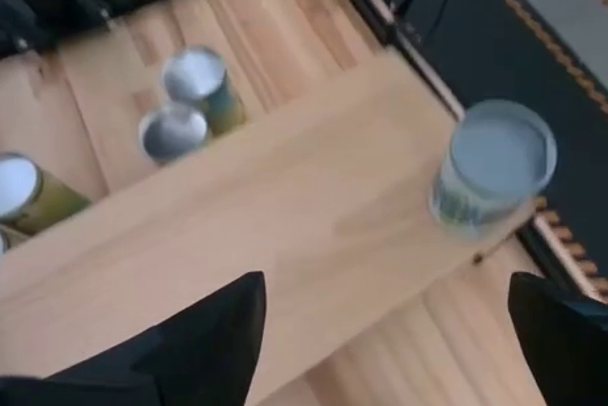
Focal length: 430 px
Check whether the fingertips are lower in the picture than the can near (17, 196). Yes.
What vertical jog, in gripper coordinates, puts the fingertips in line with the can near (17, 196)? It's 6.6 centimeters down in the gripper's frame.
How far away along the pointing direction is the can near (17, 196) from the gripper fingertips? Approximately 27.5 centimeters.
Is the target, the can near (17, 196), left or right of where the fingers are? Left, as far as I can tell.
